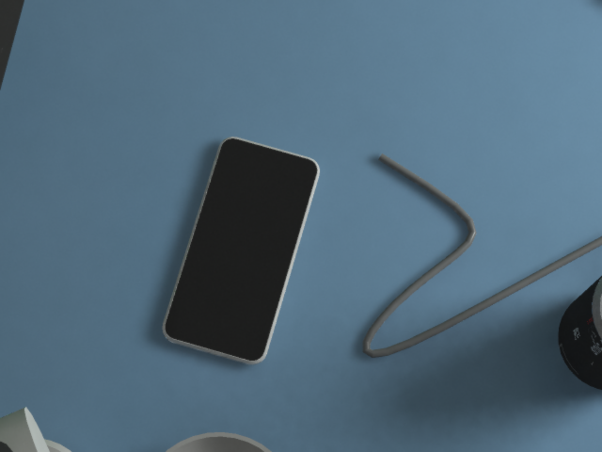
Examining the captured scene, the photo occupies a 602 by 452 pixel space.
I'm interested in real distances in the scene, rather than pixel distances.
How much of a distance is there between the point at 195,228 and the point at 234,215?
0.03 metres

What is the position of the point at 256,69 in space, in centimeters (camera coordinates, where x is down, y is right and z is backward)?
(-11.9, -3.4, -102.2)

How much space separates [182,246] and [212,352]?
0.08m

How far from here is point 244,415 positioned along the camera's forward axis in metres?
0.95

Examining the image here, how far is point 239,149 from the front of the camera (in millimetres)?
996

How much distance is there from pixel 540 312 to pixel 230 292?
225 millimetres

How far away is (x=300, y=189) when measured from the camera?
98.9cm

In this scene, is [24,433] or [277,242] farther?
[277,242]

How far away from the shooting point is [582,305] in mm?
903

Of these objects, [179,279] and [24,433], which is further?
[179,279]

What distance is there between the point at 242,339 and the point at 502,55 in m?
0.30

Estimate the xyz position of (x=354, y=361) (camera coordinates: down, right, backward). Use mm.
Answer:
(97, 38, -965)

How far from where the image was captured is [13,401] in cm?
95.0

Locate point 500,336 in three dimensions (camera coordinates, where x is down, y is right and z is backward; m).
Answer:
(0.080, 0.144, -0.974)

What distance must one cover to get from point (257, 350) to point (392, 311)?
4.01 inches

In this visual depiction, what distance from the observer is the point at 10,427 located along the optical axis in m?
0.75

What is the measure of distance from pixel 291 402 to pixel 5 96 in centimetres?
31.3

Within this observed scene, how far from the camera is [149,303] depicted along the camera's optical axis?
0.97 metres

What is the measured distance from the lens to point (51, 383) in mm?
954

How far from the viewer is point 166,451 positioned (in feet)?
3.01
